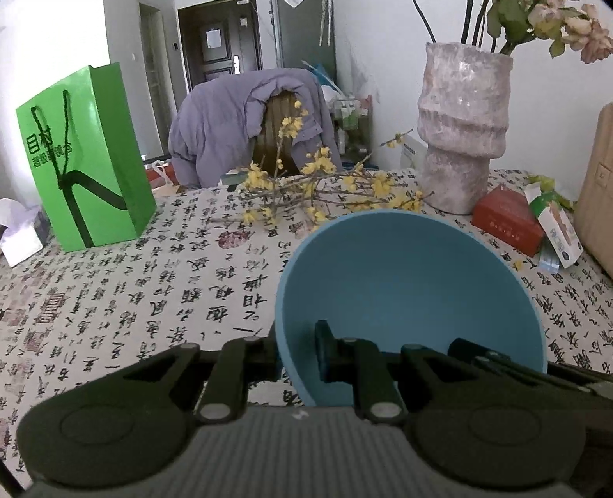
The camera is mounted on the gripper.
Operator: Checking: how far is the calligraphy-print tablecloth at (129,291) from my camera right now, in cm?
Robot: Close to 31.6 centimeters.
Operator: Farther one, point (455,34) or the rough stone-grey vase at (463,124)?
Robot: Point (455,34) is more distant.
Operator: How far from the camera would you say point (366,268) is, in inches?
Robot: Depth: 7.9 inches.
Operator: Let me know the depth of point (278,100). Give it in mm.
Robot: That's 945 millimeters.
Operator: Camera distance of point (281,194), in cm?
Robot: I'd say 41.2 centimeters.
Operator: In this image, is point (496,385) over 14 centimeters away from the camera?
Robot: No
